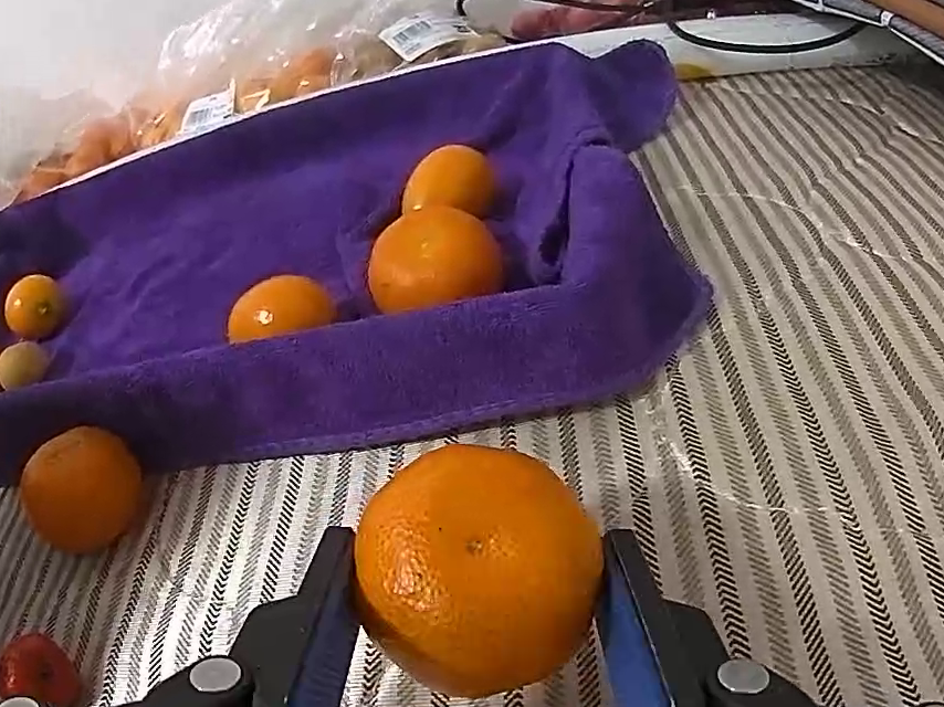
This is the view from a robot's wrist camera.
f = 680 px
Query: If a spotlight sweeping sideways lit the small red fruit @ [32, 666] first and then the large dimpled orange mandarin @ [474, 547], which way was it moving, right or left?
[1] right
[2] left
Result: [1] right
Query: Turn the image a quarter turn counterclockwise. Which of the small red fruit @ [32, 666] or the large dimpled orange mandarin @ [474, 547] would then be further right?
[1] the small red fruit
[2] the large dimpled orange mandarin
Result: [1] the small red fruit
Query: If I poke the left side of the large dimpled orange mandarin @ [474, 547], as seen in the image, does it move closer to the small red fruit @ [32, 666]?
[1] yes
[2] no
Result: [2] no
